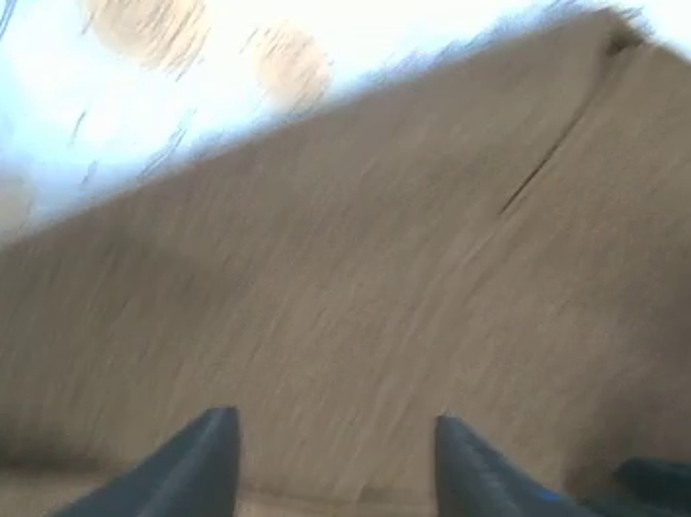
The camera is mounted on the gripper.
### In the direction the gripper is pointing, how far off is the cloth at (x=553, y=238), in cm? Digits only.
11.1

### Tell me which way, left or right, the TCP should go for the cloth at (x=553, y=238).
right

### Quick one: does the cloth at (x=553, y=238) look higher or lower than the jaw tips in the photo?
higher

